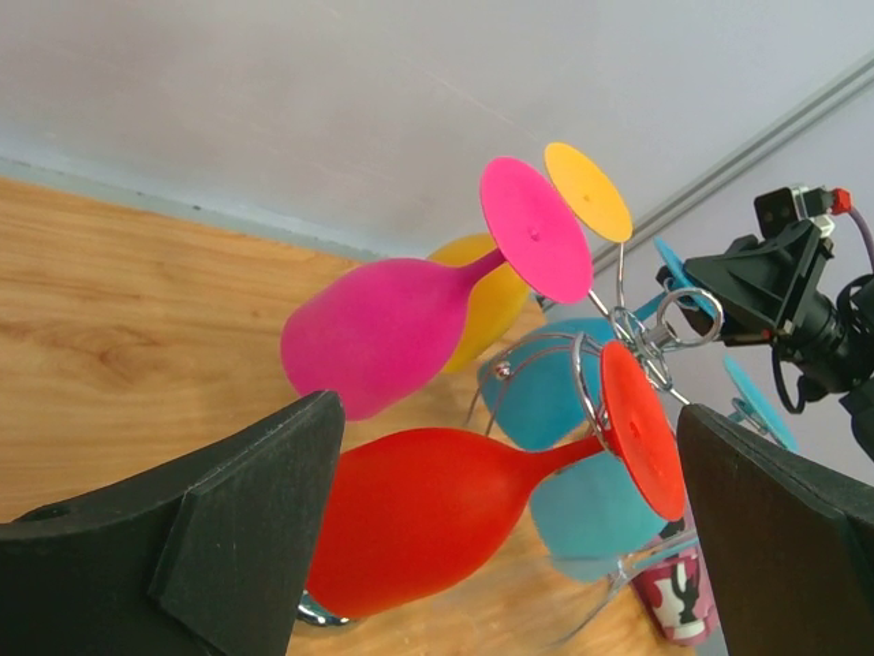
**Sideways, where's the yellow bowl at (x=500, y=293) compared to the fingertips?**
8mm left

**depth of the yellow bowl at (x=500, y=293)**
about 391mm

